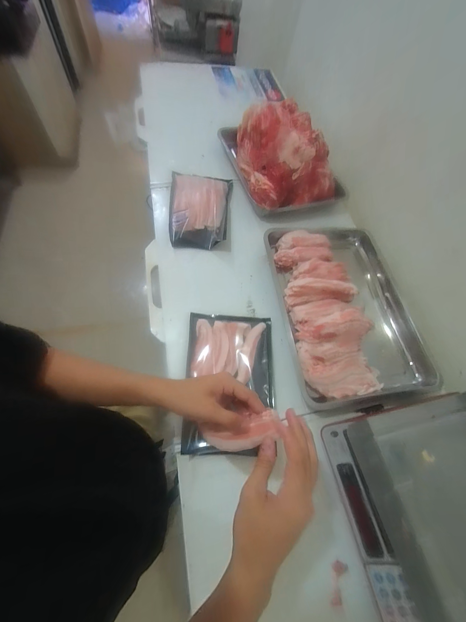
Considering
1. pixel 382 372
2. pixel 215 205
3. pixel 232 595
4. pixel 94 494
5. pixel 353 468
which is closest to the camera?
pixel 232 595

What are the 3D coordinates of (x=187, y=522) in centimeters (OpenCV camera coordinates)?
(-8.3, 38.1, 44.3)

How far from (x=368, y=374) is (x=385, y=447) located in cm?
18.3

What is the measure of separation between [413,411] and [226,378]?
1.219 ft

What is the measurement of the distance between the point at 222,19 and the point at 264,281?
192.7cm

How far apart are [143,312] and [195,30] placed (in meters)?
1.96

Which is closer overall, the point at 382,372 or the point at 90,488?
the point at 90,488

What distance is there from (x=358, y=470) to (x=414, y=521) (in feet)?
0.30

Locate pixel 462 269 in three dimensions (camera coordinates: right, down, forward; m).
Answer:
(0.660, -0.118, 0.704)

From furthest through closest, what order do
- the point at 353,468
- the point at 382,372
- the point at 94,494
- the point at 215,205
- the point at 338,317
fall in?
the point at 215,205, the point at 382,372, the point at 338,317, the point at 353,468, the point at 94,494

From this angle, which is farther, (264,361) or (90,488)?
(264,361)

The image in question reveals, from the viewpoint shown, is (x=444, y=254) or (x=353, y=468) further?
(x=444, y=254)

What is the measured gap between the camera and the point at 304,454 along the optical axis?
29.3 centimetres

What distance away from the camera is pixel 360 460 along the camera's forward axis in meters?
0.45

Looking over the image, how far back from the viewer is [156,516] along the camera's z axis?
16.39 inches

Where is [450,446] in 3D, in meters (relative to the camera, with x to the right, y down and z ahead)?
(0.395, 0.245, 0.444)

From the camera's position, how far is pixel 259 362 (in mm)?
570

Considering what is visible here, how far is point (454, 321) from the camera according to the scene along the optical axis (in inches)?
27.14

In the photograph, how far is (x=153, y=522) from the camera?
411 mm

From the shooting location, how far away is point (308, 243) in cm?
69.7

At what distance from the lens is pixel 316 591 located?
42.0 centimetres

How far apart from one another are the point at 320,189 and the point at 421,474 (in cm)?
75.4

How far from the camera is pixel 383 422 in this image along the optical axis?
444 mm
